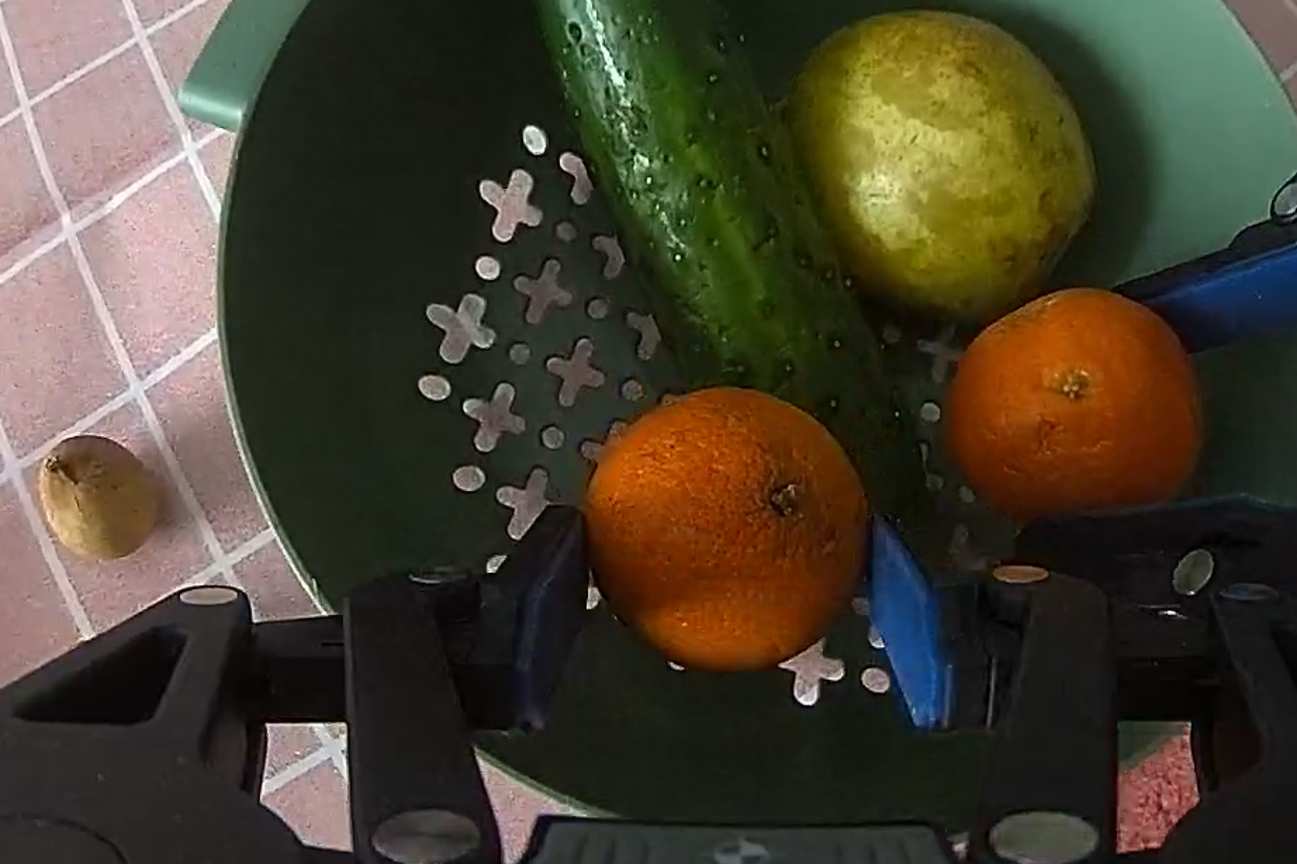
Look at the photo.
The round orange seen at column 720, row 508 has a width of 3.8 cm.
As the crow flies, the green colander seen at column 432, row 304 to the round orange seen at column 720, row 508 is 10.9 cm.
